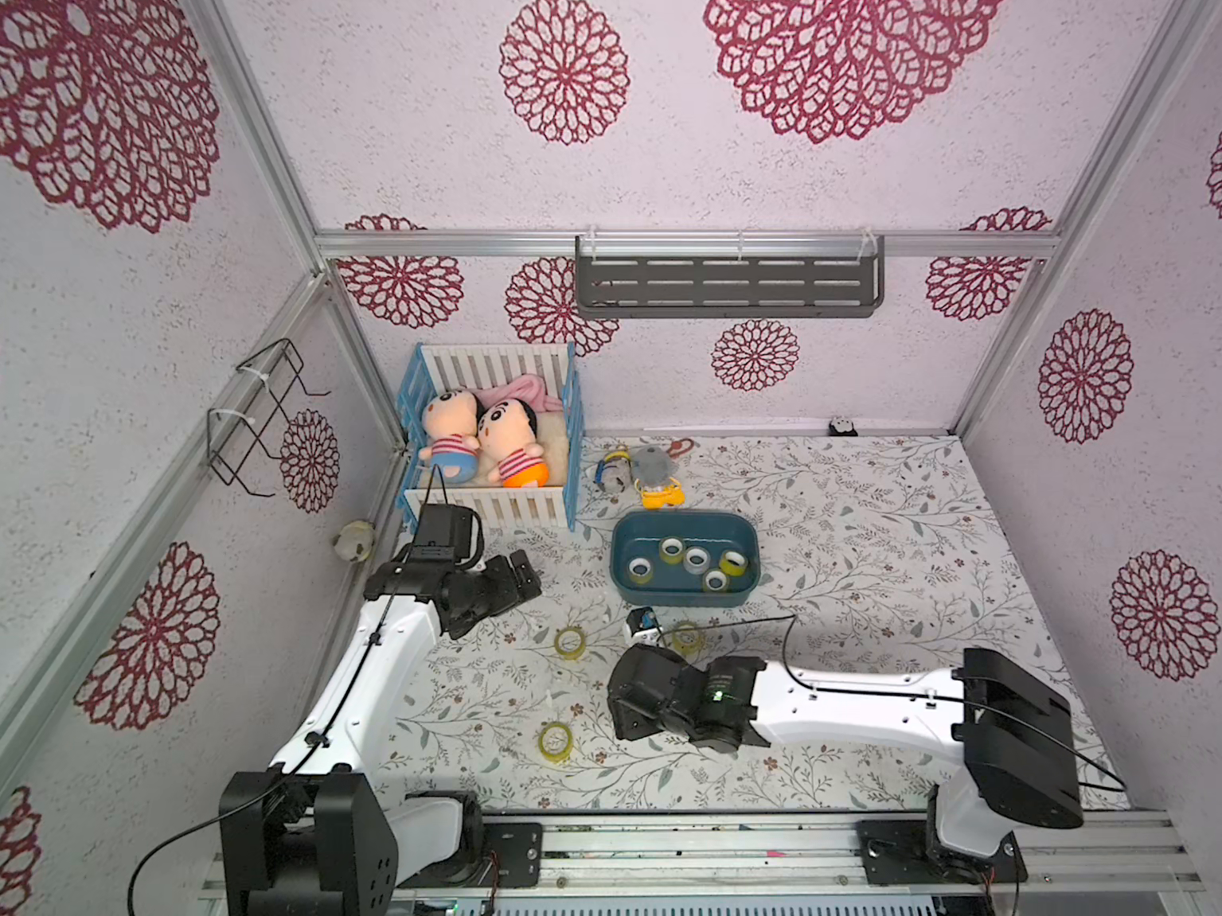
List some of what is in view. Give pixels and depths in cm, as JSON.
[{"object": "clear transparent tape roll", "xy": [697, 559], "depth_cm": 103.5}, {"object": "teal plastic storage box", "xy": [657, 559], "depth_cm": 104.3}, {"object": "grey plush toy blue straps", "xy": [614, 471], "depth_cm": 111.7}, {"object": "pink blanket", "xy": [532, 388], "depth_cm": 112.4}, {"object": "orange plush doll", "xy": [508, 429], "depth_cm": 104.7}]
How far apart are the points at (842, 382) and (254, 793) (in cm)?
111.5
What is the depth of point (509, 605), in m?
0.750
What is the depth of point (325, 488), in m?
1.021
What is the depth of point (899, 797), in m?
0.802
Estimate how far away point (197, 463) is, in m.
0.691
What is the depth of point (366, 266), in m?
0.990
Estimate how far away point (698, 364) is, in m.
1.165
